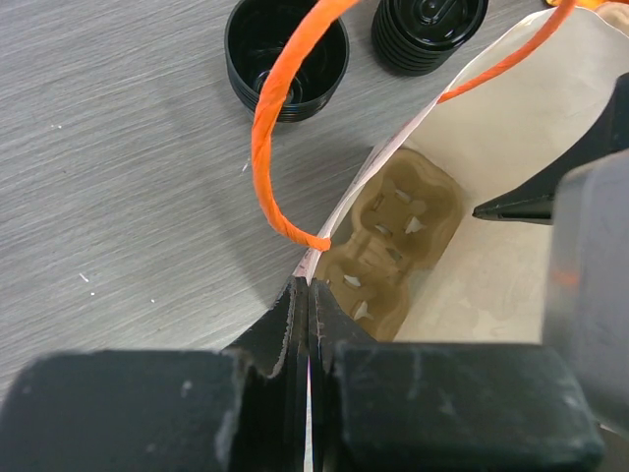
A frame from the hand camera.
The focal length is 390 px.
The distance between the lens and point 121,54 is 14.6 inches.
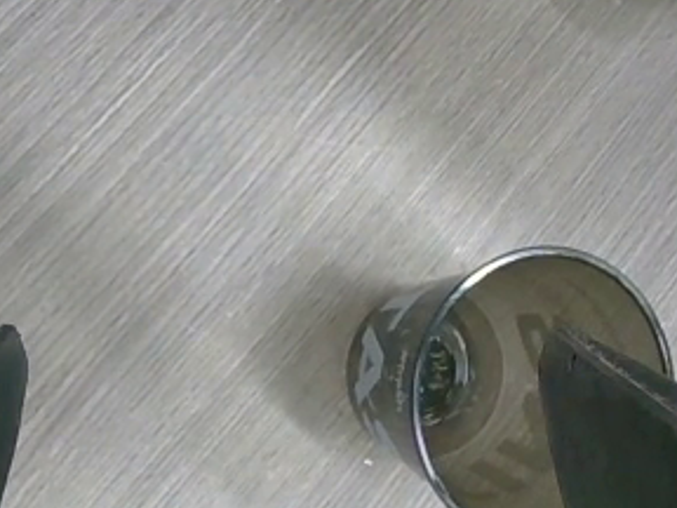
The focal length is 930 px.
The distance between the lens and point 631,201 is 15.7 inches.
